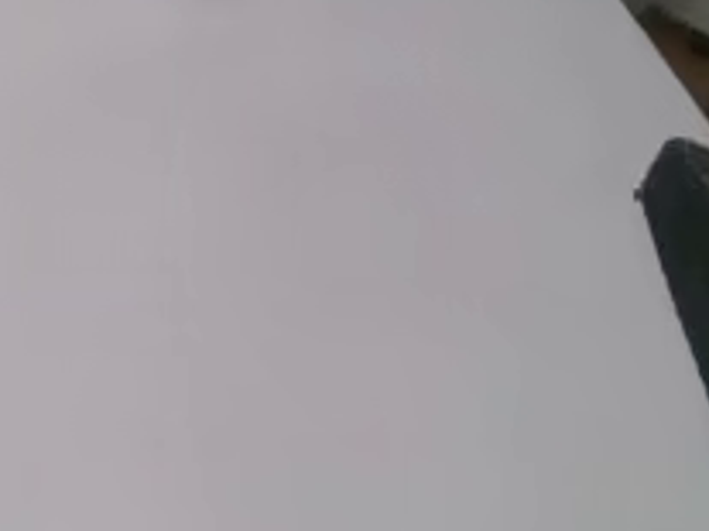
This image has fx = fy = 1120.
**Looking at this photo, what's the depth of point <97, 303>?
A) 14.1 cm
B) 32.9 cm
C) 21.5 cm
D) 9.2 cm**
B

**Which of the two, point <679, 447> or point <83, 488>, is further from the camera?
A) point <679, 447>
B) point <83, 488>**
A

**Could you work out the distance between point <63, 15> and point <97, 303>?
A) 5.9 cm
B) 16.2 cm
C) 11.5 cm
D) 8.2 cm**
B

**Find the distance between point <272, 306> and the camera.
A) 21.1 cm
B) 34.6 cm**
B

**What distance is point <563, 29> from the camera at?
A) 23.4 cm
B) 15.9 cm
C) 34.2 cm
D) 50.2 cm**
D

**Checking: how far is point <563, 29> from point <210, 173>?
A) 19.4 cm
B) 13.0 cm
C) 43.4 cm
D) 29.0 cm**
A

